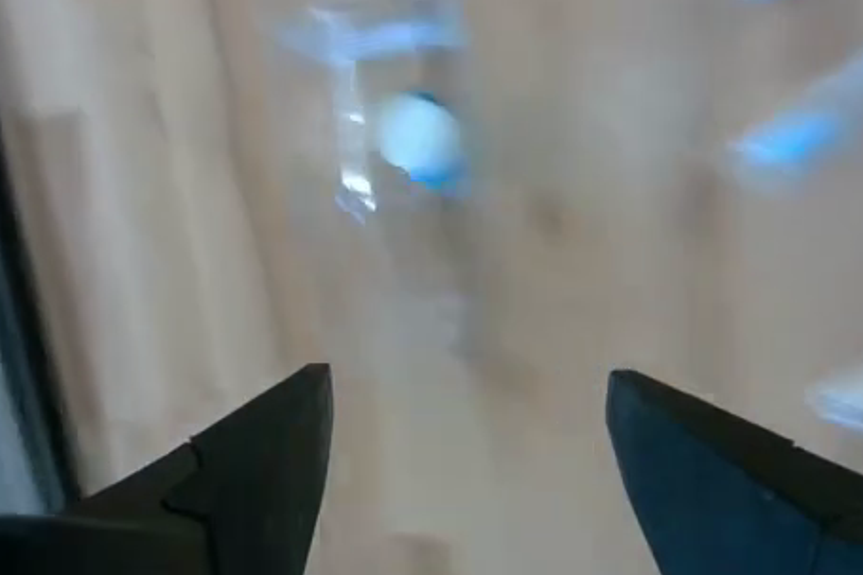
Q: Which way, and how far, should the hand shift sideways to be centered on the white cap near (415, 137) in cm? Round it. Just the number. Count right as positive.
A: -1
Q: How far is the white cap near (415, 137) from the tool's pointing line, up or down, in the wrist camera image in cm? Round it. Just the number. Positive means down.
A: -2
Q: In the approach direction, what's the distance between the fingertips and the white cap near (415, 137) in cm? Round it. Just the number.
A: 24
